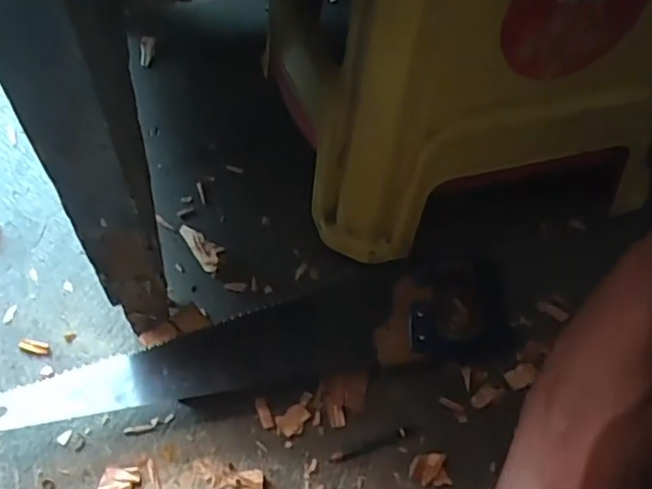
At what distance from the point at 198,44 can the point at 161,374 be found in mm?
460

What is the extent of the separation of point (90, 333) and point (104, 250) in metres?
0.149

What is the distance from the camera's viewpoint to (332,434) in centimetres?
57.1

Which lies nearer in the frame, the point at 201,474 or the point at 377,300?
the point at 201,474

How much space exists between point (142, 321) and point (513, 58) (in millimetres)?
389

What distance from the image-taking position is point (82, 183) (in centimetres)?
44.0

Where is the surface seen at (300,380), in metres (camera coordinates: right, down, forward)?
(-0.024, 0.123, 0.585)

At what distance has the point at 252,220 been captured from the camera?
2.232ft

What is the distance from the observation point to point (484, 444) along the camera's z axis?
57.4 cm

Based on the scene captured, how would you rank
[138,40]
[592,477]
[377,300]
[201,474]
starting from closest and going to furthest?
[592,477] < [201,474] < [377,300] < [138,40]

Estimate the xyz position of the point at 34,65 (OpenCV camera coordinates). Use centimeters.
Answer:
(-16.6, -10.2, 35.8)

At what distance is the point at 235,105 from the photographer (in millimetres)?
818

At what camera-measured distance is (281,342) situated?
0.592 metres

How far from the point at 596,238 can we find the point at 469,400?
0.831 feet

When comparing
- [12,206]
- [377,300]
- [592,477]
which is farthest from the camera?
[12,206]

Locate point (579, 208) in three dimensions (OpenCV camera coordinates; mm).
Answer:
(261, -37, 682)

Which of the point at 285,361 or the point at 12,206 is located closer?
the point at 285,361

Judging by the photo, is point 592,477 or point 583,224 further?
point 583,224

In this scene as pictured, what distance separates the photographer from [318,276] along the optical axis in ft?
2.128

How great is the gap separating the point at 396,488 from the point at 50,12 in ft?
1.459

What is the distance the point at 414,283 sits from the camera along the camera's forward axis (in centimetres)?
63.6

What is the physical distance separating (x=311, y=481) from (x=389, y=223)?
0.798 feet

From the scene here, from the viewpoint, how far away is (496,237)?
0.696 metres
